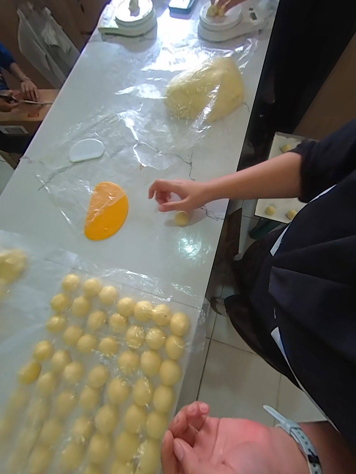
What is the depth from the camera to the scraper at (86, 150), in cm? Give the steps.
Edge pixels: (68, 154), (105, 147)
Actual size parallel to the image plane ≈ 10.4 cm
Size in the image = √((105 - 68)² + (154 - 147)²) = 38 px
Focal length ≈ 190 px
Depth = focal length · actual size / size in the image = 190 · 10.4 / 38 = 52.0 cm
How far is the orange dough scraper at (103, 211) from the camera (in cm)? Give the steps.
Edge pixels: (112, 182), (98, 240)
Actual size parallel to the image plane ≈ 14.8 cm
Size in the image = √((112 - 98)² + (240 - 182)²) = 60 px
Depth = focal length · actual size / size in the image = 190 · 14.8 / 60 = 46.9 cm
